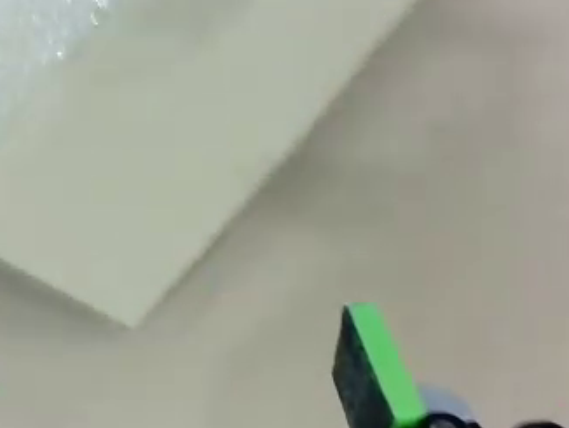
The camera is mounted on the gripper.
Relative to the camera, point 7,214 sits at a depth of 25 centimeters.
Ranking point 562,241 and the box at 220,116 by depth, the farther comes out as point 562,241.
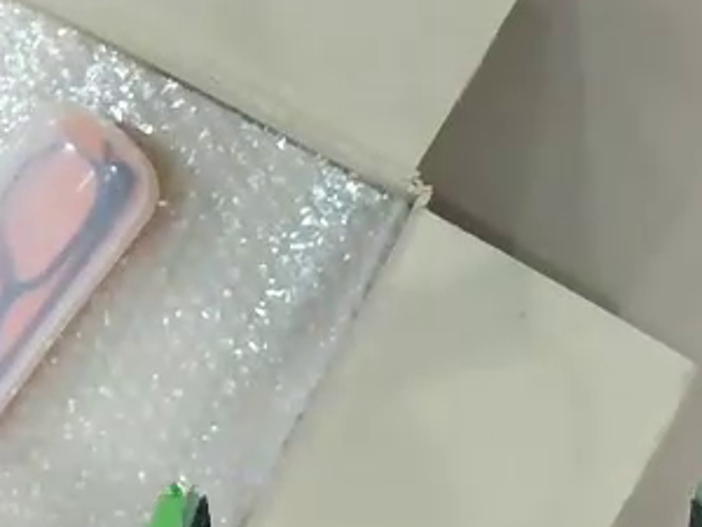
Relative to the camera, the pink case at 15,277 sits at a depth of 35 centimeters.
Ranking point 223,129 and point 639,429 by depth, the farther comes out as point 223,129.
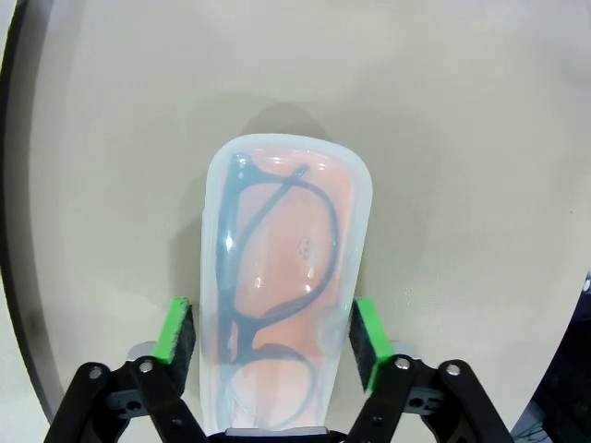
Relative to the camera, point 349,226 sits at a depth of 14 centimeters.
Ranking point 134,298 and point 181,69 by depth, the farther comes out as point 134,298.
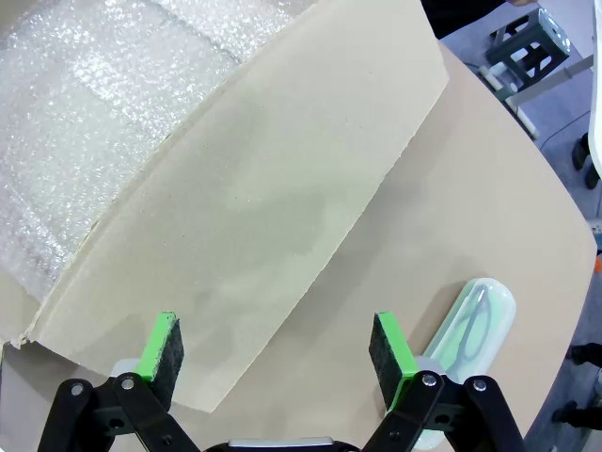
Relative to the camera, the pale mint-green case at 489,315 sits at a depth of 26 centimeters.
Ranking point 482,138 and point 308,78 by depth, the farther comes out as point 482,138.
